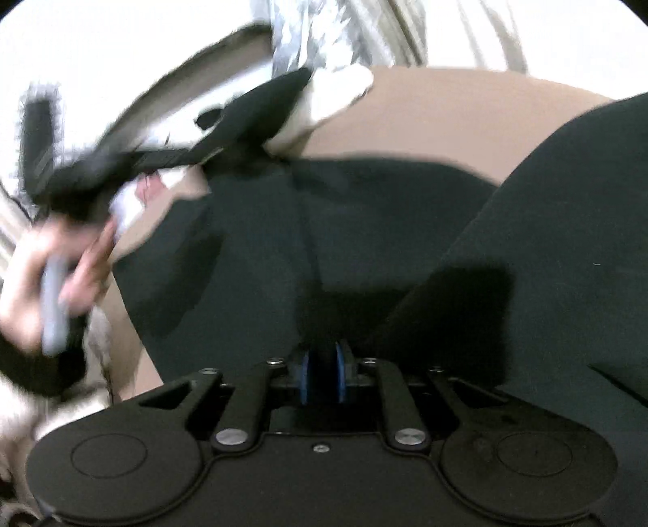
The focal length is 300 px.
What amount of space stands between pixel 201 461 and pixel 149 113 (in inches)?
52.18

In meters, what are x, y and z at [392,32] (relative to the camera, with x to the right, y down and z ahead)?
(0.301, -1.046, 0.925)

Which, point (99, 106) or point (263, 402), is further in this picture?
point (99, 106)

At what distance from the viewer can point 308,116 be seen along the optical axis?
0.475 metres

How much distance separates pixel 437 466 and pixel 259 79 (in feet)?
4.451

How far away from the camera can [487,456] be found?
0.047 meters

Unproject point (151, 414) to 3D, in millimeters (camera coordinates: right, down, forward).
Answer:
(-42, 34, 61)

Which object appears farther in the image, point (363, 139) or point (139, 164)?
point (363, 139)

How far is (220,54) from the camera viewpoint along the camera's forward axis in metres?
0.921

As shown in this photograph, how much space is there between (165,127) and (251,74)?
1.383 feet

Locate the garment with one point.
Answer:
[324,226]

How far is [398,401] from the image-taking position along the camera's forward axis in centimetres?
7.2

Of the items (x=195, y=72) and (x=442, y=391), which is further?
(x=195, y=72)

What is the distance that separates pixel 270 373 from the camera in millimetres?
90

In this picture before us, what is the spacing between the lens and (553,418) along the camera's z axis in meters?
0.054

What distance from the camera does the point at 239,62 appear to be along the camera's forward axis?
97.2 centimetres

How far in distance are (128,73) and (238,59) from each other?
475mm

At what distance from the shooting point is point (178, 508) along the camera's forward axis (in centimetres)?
3.6
